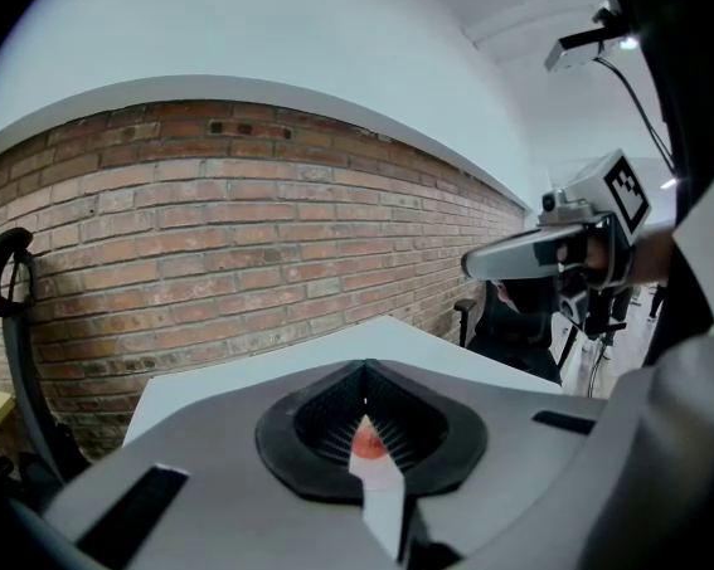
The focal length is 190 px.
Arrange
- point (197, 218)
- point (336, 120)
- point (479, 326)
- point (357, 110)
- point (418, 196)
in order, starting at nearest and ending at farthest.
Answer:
point (197, 218) < point (357, 110) < point (336, 120) < point (418, 196) < point (479, 326)

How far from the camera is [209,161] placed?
1.104 feet

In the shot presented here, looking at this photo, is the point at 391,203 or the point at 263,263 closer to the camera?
the point at 263,263

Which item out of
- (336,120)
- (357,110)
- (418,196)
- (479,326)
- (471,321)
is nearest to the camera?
(357,110)

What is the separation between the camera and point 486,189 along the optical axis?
1140 mm

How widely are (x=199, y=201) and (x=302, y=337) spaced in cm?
45.4

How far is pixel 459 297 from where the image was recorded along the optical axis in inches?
42.52

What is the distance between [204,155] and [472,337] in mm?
1457

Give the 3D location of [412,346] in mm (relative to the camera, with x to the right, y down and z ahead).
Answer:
(155, 177, 515)

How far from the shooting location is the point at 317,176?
0.495 m

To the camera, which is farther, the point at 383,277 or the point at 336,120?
the point at 383,277

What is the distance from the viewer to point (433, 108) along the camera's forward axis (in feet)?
1.702

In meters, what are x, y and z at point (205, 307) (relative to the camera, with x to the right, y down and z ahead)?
(-0.368, 0.059, 0.399)

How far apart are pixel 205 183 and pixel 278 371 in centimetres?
48.3

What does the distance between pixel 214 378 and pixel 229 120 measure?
637mm

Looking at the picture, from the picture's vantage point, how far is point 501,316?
3.282 feet

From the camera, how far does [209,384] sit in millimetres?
362

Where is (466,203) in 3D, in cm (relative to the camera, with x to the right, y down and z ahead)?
(65.6, -48.9, 97.9)

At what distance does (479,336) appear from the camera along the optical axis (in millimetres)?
1054

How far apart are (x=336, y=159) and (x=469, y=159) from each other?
2.133 feet

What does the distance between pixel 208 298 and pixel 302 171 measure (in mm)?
411

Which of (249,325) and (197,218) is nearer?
(197,218)

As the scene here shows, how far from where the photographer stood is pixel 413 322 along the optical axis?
852 mm
